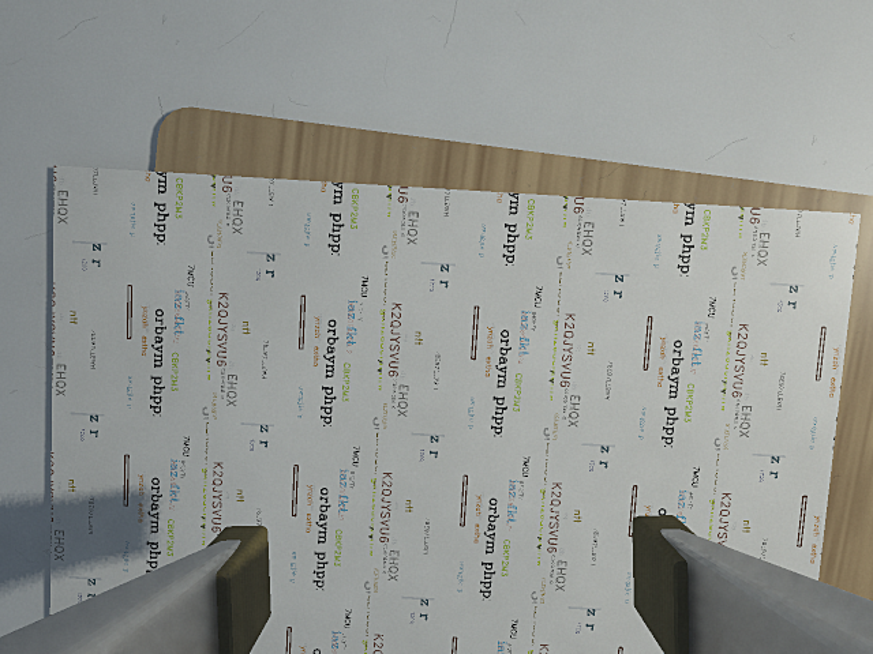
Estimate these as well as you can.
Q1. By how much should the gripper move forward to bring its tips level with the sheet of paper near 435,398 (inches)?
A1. 4

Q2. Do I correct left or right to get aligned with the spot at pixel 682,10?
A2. right

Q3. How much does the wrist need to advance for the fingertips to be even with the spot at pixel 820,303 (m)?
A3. 0.10

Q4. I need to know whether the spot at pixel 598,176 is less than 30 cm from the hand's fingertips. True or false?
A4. True

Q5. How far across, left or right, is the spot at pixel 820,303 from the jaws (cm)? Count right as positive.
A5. +14

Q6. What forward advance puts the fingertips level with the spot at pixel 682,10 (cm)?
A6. 9

